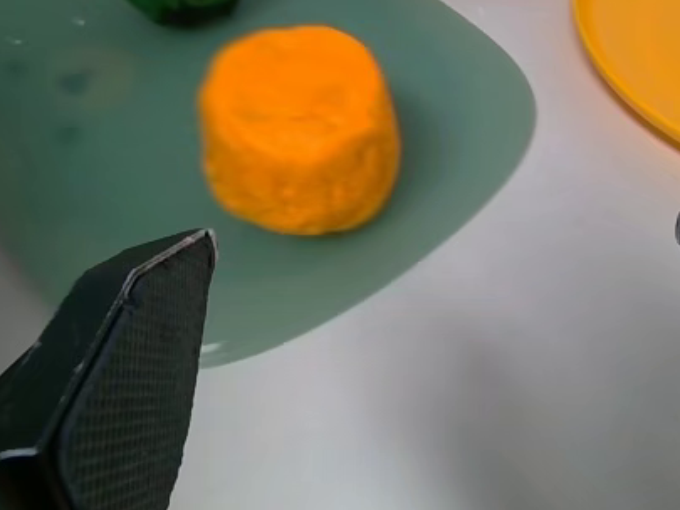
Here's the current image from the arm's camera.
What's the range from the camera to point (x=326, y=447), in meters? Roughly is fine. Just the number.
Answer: 0.20
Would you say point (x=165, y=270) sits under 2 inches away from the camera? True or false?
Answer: false
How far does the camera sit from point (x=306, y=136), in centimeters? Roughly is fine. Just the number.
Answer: 20
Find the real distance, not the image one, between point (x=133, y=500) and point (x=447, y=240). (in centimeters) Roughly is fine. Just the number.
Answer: 18
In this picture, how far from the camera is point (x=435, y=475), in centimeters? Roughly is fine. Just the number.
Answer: 19
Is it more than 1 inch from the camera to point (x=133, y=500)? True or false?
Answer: true
